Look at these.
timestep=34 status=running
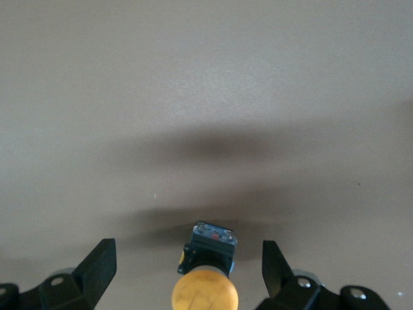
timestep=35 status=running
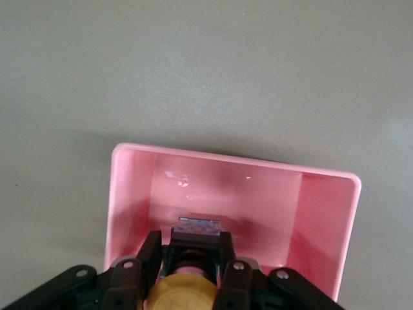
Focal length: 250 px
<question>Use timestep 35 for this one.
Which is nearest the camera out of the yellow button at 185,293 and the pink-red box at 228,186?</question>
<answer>The yellow button.</answer>
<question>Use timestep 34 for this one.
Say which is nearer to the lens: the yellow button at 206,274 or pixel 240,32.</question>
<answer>The yellow button at 206,274.</answer>
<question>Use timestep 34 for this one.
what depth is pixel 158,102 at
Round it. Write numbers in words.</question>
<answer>Twenty centimetres.</answer>
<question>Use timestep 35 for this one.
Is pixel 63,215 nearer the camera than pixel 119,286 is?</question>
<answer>No.</answer>
